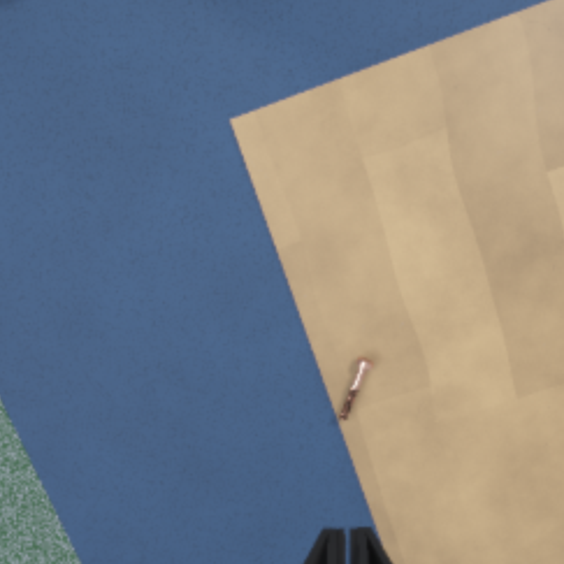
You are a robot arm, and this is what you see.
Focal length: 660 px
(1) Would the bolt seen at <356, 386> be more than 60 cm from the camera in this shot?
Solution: Nope
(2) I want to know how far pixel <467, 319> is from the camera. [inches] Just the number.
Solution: 16.4
